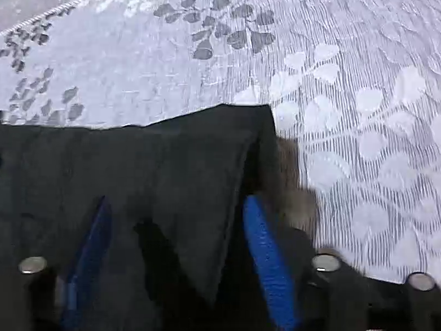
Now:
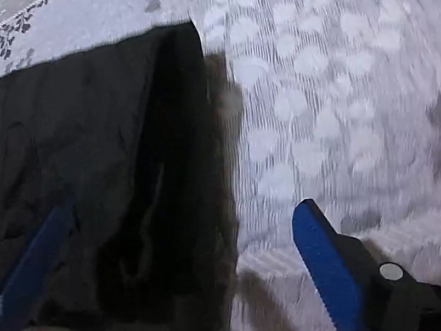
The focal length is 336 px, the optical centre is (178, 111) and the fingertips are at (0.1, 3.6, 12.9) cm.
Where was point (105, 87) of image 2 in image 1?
[164, 190]
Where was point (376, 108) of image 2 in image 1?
out of view
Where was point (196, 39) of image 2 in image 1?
[271, 127]
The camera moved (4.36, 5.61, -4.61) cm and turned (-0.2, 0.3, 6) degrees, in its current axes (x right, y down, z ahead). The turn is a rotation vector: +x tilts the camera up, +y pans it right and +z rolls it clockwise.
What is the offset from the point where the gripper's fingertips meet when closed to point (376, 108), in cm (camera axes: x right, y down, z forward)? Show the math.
In image 1: out of view, so can't triangulate
Depth by eye: about 17.6 cm
Right of the camera: about 11.8 cm
Down from the camera: about -0.1 cm
From the fingertips = (right, down, depth) - fingertips = (11.8, -0.1, 17.6) - (0.1, 3.6, 12.9) = (11.7, -3.7, 4.7) cm
Between the fingers? no
